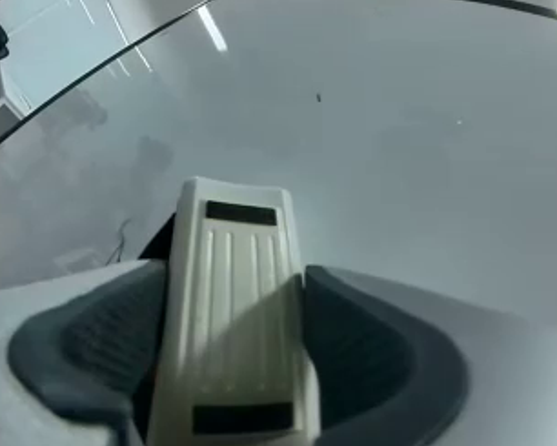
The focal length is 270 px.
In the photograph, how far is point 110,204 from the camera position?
0.638 ft

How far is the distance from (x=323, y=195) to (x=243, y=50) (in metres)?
0.238

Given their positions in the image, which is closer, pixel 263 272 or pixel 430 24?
pixel 263 272

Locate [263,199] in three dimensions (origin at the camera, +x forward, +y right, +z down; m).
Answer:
(0.113, -0.006, -0.009)

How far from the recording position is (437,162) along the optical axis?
6.49 inches

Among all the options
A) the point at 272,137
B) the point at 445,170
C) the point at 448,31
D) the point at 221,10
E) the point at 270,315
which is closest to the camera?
the point at 270,315

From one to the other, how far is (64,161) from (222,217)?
25.2 cm

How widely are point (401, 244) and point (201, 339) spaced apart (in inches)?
4.23

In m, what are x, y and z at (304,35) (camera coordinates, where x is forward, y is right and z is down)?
(0.281, 0.039, -0.222)

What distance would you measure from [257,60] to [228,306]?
0.871 feet

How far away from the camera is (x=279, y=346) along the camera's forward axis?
0.099 metres

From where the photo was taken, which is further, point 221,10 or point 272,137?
point 221,10

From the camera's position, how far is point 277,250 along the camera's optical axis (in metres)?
0.110

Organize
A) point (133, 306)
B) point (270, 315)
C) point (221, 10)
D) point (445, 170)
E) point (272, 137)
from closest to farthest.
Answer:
point (133, 306) < point (270, 315) < point (445, 170) < point (272, 137) < point (221, 10)

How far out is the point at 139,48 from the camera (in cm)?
38.3

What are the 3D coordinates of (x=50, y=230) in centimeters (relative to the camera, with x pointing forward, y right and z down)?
(19.2, -18.9, 1.9)

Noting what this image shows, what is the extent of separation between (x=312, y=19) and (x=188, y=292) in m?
0.371

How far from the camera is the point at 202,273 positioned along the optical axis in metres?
0.102

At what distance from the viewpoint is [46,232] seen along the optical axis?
0.629 ft

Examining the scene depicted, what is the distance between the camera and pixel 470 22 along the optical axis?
9.36 inches

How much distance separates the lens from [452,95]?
0.187 m

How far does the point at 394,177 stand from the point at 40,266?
26.0cm
